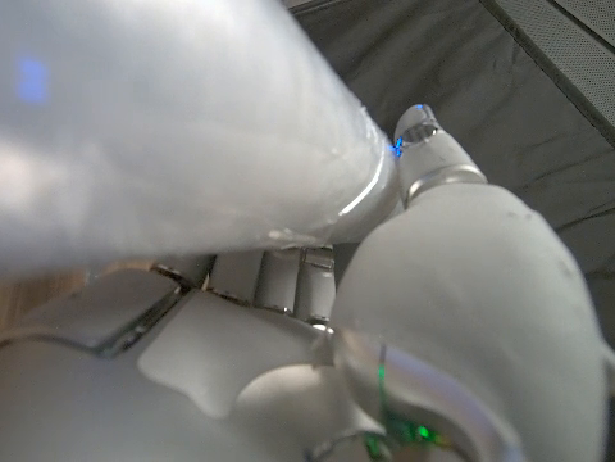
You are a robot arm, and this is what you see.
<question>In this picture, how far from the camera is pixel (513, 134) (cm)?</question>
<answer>~61.5 cm</answer>
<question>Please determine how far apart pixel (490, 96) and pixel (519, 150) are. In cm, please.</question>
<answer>~14.1 cm</answer>
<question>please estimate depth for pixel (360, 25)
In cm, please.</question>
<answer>~78.9 cm</answer>
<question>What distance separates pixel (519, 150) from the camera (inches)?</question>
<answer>~23.5 in</answer>
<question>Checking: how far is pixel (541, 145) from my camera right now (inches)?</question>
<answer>~23.5 in</answer>
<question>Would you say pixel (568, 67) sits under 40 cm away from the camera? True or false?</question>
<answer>false</answer>
